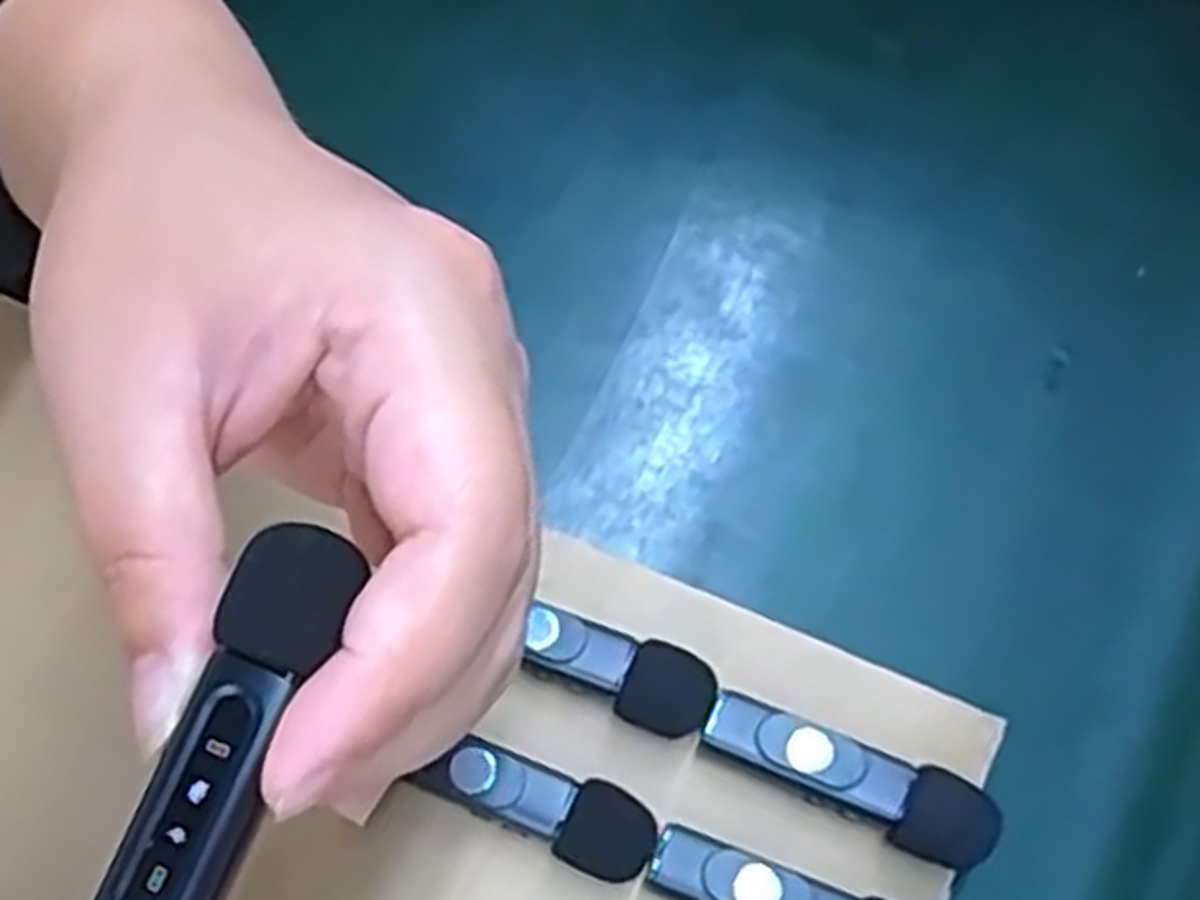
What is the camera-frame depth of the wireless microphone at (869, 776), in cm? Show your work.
Edges: (709, 715), (996, 843)
Actual span parallel to the image plane: about 7.0 cm
Apparent span = sqrt((996 - 709)^2 + (843 - 715)^2) = 314 px
Focal length: about 1250 px
Distance from the camera = focal length * actual span / apparent span = 1250 * 7.0 / 314 = 27.9 cm
